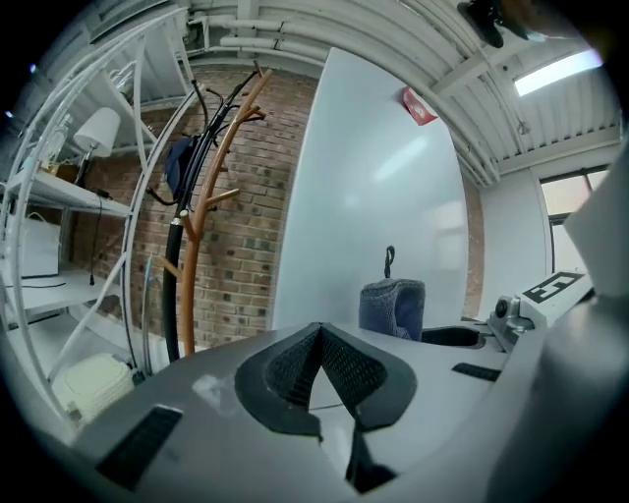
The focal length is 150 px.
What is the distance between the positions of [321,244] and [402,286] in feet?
0.33

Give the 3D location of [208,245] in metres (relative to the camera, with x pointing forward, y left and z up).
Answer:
(0.654, 0.552, 0.033)

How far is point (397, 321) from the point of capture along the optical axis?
0.370ft

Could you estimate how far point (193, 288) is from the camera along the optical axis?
1.022ft

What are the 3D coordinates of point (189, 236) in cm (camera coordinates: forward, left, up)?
(29.0, 30.8, 3.7)

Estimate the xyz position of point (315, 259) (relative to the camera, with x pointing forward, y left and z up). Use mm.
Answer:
(174, 3, -10)

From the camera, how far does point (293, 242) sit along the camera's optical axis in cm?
16.7

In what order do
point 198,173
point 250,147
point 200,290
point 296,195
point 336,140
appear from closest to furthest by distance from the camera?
point 296,195
point 336,140
point 198,173
point 200,290
point 250,147

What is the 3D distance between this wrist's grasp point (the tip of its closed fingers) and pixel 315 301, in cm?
6.6

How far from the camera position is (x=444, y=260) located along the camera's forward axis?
278 mm

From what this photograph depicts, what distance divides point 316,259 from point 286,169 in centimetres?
80.1

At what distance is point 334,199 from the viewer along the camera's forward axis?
0.19 metres

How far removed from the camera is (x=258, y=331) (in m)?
0.71

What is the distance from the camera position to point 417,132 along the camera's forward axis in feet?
0.88

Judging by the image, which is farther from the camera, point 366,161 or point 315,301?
point 366,161

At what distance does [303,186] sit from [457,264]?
409mm

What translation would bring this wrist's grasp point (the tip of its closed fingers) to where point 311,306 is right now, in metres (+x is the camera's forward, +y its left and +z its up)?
(0.062, 0.017, -0.012)

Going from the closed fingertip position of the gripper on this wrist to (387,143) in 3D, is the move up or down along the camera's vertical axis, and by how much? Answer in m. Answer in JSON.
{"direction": "up", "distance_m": 0.256}

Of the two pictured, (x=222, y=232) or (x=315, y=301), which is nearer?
(x=315, y=301)

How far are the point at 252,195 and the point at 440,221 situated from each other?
807mm

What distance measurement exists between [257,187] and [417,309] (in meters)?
0.85

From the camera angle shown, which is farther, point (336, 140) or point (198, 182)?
point (198, 182)

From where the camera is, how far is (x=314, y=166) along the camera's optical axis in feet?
0.59

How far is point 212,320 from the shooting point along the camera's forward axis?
640 millimetres

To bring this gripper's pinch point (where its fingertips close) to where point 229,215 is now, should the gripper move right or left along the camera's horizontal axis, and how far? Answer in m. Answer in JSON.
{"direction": "left", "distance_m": 0.465}

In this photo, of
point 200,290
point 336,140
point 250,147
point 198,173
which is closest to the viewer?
point 336,140

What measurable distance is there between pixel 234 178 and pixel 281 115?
0.56 metres
